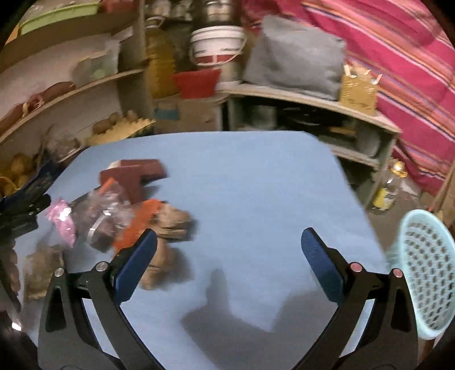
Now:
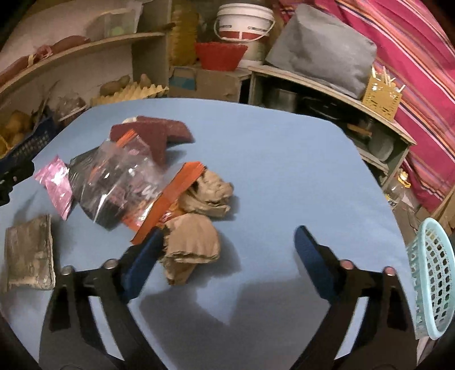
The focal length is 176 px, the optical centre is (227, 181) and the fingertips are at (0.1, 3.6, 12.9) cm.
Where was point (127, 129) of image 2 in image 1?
[110, 174]
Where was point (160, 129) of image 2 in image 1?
[133, 173]
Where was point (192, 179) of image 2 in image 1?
[152, 212]
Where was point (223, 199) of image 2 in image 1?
[178, 225]
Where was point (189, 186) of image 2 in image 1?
[151, 218]
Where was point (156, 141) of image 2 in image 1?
[131, 183]
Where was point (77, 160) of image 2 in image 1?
[76, 202]
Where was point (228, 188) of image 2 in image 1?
[183, 215]
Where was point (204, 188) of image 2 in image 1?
[161, 218]
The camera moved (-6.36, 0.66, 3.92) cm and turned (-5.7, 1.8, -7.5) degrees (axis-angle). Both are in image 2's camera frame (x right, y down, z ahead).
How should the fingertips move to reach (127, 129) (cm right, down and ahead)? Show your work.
In image 1: (110, 174)
Lens distortion: too large to triangulate
Estimated depth ≈ 19.1 cm
Right of the camera ≈ -12.7 cm
Down from the camera ≈ -6.6 cm
Offset = (right, down, depth) - fingertips = (-12.7, -6.6, 19.1) - (0.1, 3.6, 12.9) = (-12.8, -10.2, 6.2) cm
Between the fingers? no
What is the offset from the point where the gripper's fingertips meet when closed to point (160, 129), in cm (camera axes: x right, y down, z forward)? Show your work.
In image 1: (133, 173)
Lens distortion: too large to triangulate
Estimated depth ≈ 19.2 cm
Right of the camera ≈ -7.9 cm
Down from the camera ≈ -6.2 cm
Offset = (right, down, depth) - fingertips = (-7.9, -6.2, 19.2) - (0.1, 3.6, 12.9) = (-8.0, -9.8, 6.3) cm
Between the fingers? no
